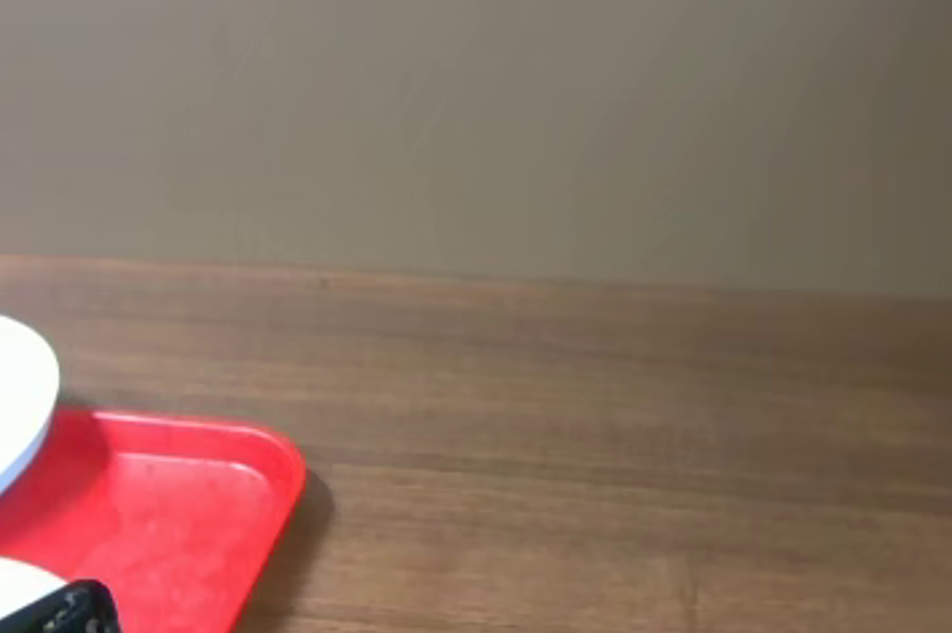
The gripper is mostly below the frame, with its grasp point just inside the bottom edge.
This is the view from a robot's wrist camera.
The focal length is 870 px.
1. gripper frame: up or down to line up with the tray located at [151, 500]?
Down
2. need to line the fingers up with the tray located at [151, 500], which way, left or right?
Left
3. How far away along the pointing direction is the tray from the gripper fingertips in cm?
Roughly 24.5 centimetres
